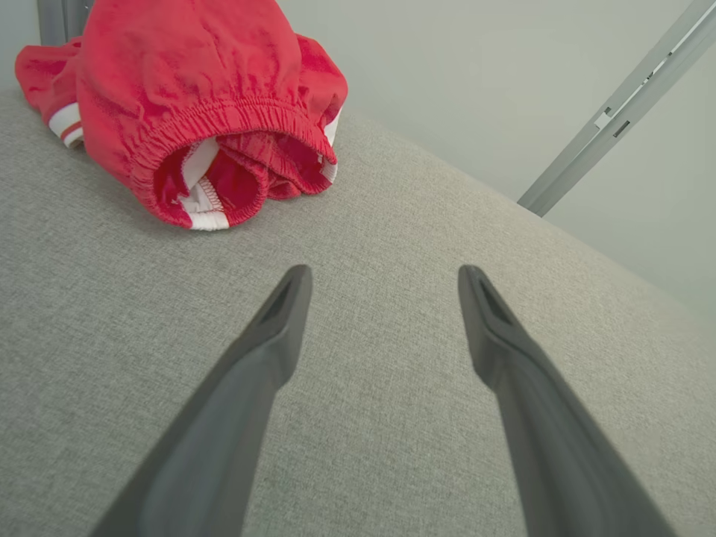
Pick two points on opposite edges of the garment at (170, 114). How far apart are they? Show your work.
True size: about 19.0 cm
Edge pixels: (42, 114), (337, 114)
Size in pixels = 337 - 42 = 295 px
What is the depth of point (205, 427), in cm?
6.0
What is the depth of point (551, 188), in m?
0.784
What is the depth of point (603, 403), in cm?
27.3
